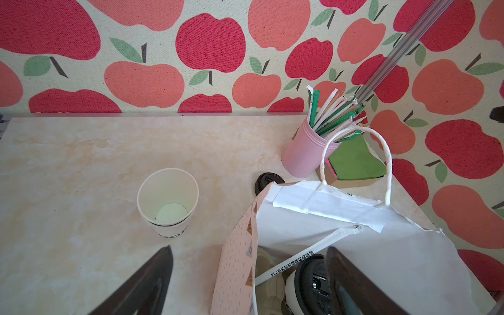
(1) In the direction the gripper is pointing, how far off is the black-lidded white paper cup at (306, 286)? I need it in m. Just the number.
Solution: 0.081
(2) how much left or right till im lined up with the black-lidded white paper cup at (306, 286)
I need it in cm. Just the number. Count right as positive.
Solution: +8.2
